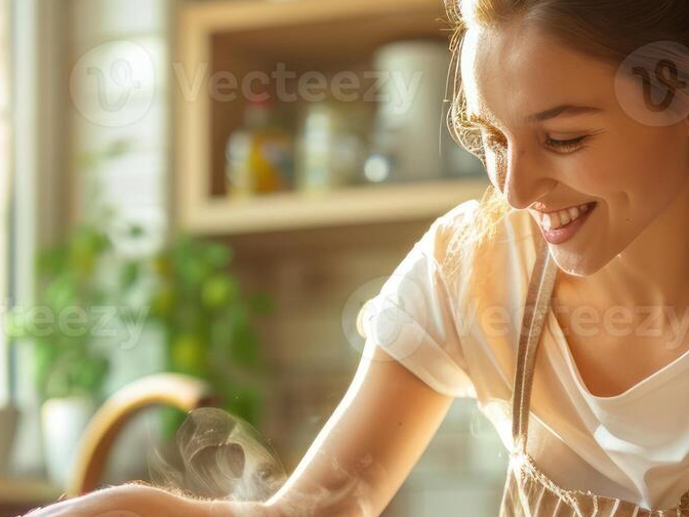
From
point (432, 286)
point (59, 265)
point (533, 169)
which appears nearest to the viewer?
point (533, 169)

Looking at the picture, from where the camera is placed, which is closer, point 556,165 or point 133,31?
point 556,165

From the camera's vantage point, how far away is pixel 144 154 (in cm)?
347

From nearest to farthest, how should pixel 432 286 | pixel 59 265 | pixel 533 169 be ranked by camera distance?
pixel 533 169 → pixel 432 286 → pixel 59 265

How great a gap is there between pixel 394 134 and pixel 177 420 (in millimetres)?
688

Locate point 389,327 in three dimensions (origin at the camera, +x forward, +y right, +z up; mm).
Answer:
(1624, 43, -67)

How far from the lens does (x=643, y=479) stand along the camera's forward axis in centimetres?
152

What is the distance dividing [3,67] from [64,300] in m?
0.54

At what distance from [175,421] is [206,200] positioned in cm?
49

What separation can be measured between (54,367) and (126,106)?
1.91 feet

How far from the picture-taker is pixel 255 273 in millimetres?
3603

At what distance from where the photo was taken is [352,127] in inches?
129

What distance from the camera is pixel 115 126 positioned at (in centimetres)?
352

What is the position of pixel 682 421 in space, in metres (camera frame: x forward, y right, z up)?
(1.52, 0.31, -0.15)

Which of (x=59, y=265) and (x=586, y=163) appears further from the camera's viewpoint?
(x=59, y=265)

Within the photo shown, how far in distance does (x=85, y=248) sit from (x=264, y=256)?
447mm

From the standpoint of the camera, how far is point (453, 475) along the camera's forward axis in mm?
3388

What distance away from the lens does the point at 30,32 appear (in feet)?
11.6

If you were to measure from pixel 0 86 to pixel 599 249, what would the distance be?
2263 mm

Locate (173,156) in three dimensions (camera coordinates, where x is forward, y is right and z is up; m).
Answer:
(3.47, -0.35, 0.21)

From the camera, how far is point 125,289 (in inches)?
129

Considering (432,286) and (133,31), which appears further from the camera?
(133,31)

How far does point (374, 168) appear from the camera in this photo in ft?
10.6
